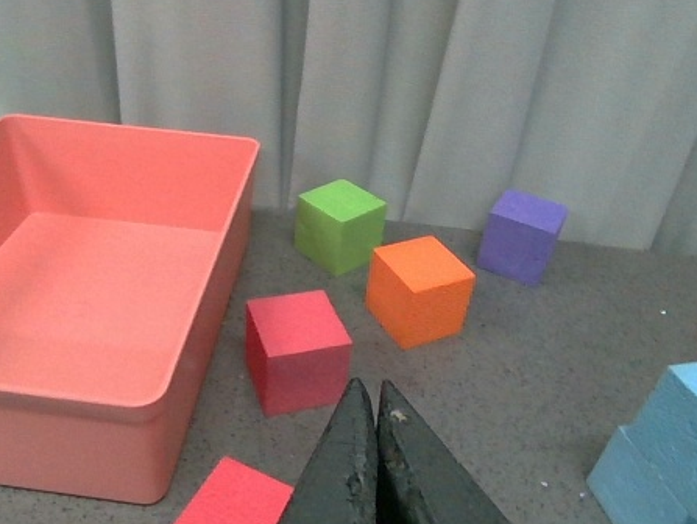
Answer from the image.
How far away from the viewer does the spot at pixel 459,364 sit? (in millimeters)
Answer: I'd estimate 502 mm.
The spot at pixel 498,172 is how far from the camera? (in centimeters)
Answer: 63.1 cm, roughly.
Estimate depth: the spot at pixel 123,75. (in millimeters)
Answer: That's 603 mm.
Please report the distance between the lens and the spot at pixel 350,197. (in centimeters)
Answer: I'd estimate 58.5 cm.
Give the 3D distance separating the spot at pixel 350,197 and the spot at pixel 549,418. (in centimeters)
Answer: About 25.9 cm apart.
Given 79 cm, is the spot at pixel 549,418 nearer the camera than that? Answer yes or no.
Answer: yes
